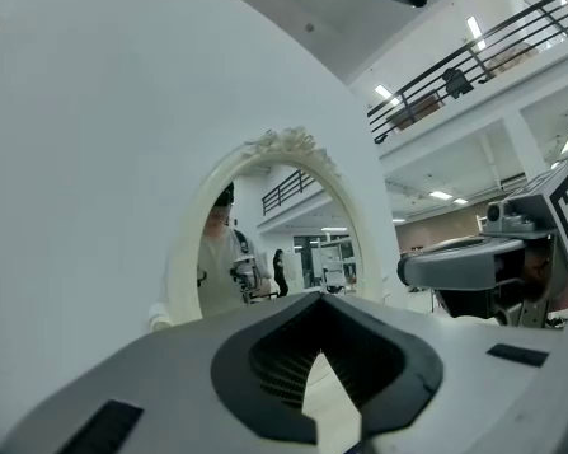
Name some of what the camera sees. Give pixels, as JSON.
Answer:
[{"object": "white wall", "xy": [106, 125]}]

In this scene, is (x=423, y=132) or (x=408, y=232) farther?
(x=408, y=232)

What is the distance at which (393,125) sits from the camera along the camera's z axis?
2582 millimetres

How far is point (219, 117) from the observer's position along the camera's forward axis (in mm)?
421

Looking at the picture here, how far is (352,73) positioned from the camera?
325.7 centimetres

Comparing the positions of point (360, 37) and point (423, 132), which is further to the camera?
point (360, 37)

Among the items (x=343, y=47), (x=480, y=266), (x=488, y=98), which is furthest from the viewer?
(x=343, y=47)

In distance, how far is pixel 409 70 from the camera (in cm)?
281.0

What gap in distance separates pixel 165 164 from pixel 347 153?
564 mm

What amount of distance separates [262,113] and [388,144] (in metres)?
2.86

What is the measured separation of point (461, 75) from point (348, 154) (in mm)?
3168

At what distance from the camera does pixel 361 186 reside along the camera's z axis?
62.1cm

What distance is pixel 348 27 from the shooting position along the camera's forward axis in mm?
2459

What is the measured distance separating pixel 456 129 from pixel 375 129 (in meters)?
1.48

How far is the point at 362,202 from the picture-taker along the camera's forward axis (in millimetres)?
595

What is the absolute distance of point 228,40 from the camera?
48.7cm

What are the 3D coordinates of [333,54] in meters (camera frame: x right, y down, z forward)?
(0.932, -3.748, 3.059)

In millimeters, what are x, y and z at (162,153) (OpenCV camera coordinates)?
(-261, -143, 362)
